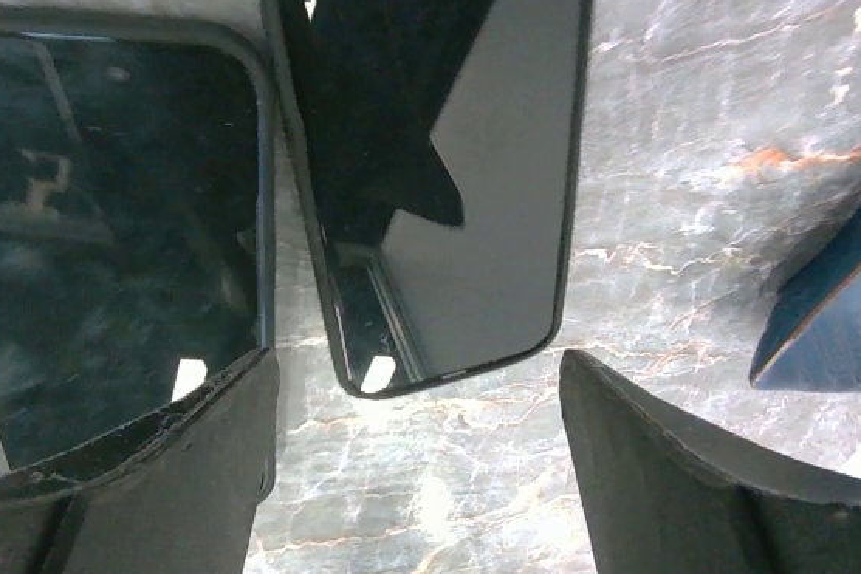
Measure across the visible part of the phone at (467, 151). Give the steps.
Actual size ≈ 7.5 cm
Endpoints: (291, 151), (576, 151)
Size in pixels = 576 - 291 = 285 px
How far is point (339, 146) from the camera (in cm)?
14.2
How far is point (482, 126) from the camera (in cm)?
15.1
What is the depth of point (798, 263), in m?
0.243
